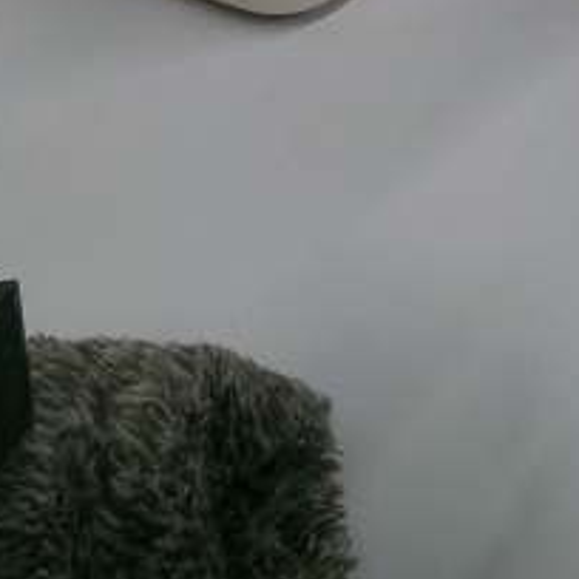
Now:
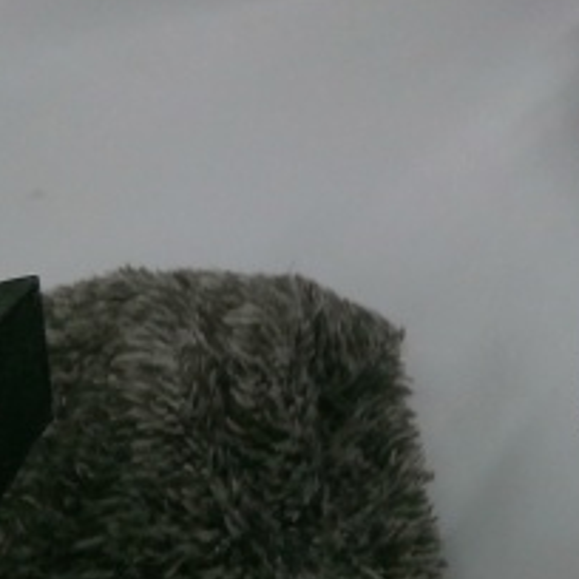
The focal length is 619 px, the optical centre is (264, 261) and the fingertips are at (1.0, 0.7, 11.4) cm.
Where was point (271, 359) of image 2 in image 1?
[156, 443]
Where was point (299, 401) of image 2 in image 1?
[185, 490]
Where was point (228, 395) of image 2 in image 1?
[107, 485]
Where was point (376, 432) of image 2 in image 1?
[296, 513]
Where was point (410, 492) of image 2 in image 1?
out of view
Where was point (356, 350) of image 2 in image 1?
[271, 425]
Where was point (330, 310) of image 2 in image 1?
[243, 382]
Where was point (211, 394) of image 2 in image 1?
[86, 484]
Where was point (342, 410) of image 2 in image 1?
[260, 489]
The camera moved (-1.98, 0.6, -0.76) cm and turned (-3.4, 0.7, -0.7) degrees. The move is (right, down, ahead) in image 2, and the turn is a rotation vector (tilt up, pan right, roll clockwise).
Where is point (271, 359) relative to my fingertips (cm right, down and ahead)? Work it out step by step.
Match in image 1: (156, 443)
Lens distortion: small
With the camera's turn undone = (156, 443) rotated by (3.4, -0.7, 0.7) degrees = (148, 403)
Parallax in x = 148 − 271 = -123 px
Pixels from centre = 148 − 264 = -116 px
Depth = (focal length × move right − pixels from centre × move ahead) / parallax = (619 × (-1.98) − (-116) × (-0.76)) / (-123) = (-1225.62 − 88.16) / (-123) = -1313.78 / (-123) = 10.7 cm
Right of the camera = (x − centre x) × depth / focal length = (271 − 264) × 10.7 / 619 = 0.1 cm
Down from the camera = (y − centre y) × depth / focal length = (359 − 261) × 10.7 / 619 = 1.7 cm
Offset = (right, down, depth) − fingertips = (0.1, 1.7, 10.7) − (1.0, 0.7, 11.4) = (-0.9, 1.0, -0.7) cm
If I closed now, would that point be between the fingertips? yes
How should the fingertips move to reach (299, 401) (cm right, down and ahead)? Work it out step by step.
Match in image 1: (185, 490)
Lens distortion: small
With the camera's turn undone = (185, 490) rotated by (3.4, -0.7, 0.7) degrees = (176, 448)
Parallax in x = 176 − 299 = -123 px
Pixels from centre = 176 − 264 = -88 px
Depth = (focal length × move right − pixels from centre × move ahead) / parallax = (619 × (-1.98) − (-88) × (-0.76)) / (-123) = (-1225.62 − 66.88) / (-123) = -1292.5 / (-123) = 10.5 cm
Right of the camera = (x − centre x) × depth / focal length = (299 − 264) × 10.5 / 619 = 0.6 cm
Down from the camera = (y − centre y) × depth / focal length = (401 − 261) × 10.5 / 619 = 2.4 cm
Offset = (right, down, depth) − fingertips = (0.6, 2.4, 10.5) − (1.0, 0.7, 11.4) = (-0.4, 1.7, -0.9) cm
If I closed now, would that point be between the fingertips? maybe
